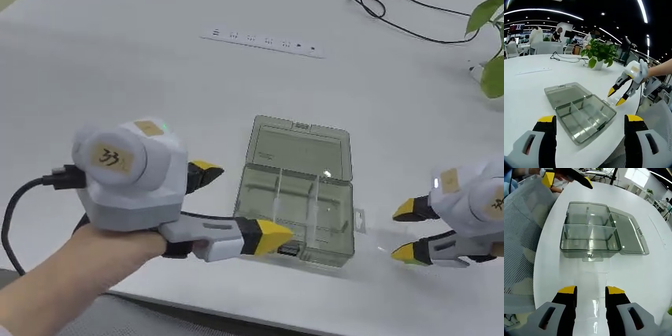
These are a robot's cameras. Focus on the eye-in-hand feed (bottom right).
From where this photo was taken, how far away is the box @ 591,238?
The box @ 591,238 is at a depth of 190 mm.

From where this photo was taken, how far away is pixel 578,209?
Pixel 578,209 is at a depth of 207 mm.

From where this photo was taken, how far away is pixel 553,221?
Pixel 553,221 is at a depth of 205 mm.

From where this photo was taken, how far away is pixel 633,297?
Pixel 633,297 is at a depth of 142 mm.

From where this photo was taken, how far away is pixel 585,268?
Pixel 585,268 is at a depth of 161 mm.

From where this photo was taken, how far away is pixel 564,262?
Pixel 564,262 is at a depth of 161 mm.

